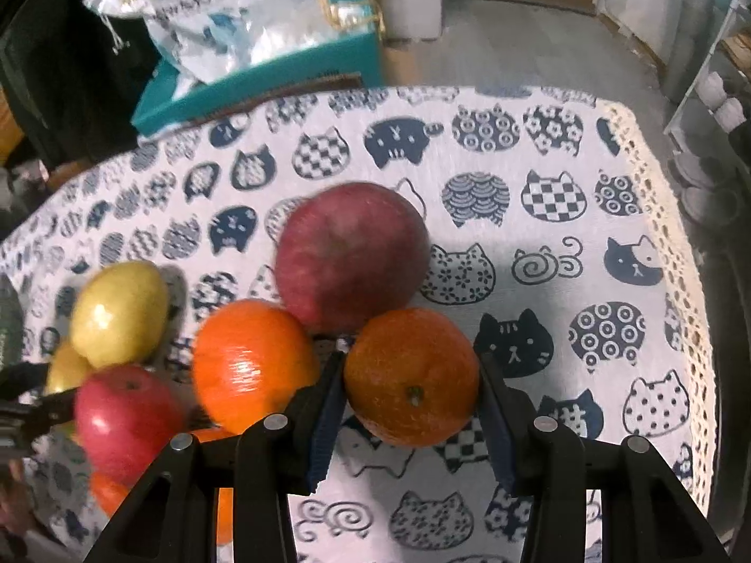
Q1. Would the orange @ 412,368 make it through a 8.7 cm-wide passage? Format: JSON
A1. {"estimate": true}

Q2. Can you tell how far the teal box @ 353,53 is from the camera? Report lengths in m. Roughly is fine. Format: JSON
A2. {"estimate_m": 0.30}

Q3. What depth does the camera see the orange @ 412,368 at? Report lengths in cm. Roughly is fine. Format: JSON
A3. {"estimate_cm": 9}

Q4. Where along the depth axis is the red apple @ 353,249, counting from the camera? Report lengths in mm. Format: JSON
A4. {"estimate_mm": 123}

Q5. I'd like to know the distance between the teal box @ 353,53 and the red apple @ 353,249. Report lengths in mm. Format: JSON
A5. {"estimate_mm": 308}

